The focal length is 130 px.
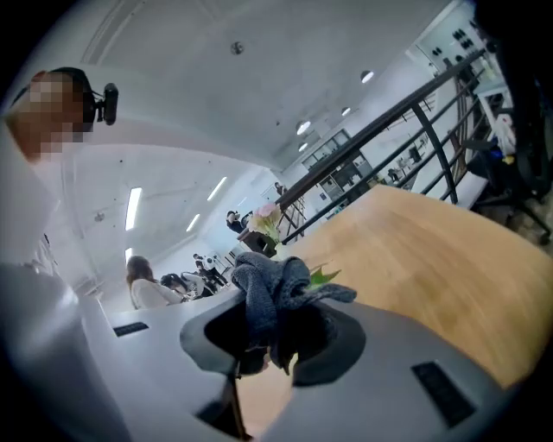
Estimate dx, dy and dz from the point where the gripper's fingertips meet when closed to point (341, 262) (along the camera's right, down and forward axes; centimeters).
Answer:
(20.6, 6.2, 25.6)

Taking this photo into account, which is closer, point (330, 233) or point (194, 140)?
point (330, 233)

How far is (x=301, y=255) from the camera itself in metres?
0.593

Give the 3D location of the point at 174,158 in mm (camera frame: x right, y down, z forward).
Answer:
(-2469, -1611, 2539)

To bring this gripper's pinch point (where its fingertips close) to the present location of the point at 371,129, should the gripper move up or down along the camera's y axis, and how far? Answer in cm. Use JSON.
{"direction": "up", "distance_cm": 57.3}

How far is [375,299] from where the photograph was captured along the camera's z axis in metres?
0.198

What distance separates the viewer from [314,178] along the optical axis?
0.684 metres

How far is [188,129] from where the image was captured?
98.4 centimetres

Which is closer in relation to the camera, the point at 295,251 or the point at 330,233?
the point at 330,233

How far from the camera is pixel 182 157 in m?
2.730

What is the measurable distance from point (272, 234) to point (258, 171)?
16.461 feet

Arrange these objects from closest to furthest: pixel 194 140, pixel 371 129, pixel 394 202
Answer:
pixel 394 202
pixel 371 129
pixel 194 140

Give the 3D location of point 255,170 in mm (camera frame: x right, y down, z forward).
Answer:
(-820, -2146, 4985)

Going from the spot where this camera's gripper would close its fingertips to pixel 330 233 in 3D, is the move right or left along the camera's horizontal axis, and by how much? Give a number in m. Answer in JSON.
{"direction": "right", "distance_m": 0.249}

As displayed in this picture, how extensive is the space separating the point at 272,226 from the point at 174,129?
1.275m

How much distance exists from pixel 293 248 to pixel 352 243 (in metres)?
0.380

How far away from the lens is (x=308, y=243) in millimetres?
634

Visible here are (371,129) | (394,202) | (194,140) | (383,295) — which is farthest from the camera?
(194,140)

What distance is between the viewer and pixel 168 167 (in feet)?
8.455

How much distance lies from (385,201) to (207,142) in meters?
1.784

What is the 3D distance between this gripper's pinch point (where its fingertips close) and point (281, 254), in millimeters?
396

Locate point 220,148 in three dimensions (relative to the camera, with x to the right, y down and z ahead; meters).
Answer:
(-0.780, -1.079, 1.623)

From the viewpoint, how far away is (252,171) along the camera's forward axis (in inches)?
197.26

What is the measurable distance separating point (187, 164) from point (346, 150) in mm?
3971

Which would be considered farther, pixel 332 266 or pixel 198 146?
pixel 198 146

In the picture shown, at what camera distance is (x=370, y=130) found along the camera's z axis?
53.0cm

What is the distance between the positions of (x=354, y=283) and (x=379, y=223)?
219mm
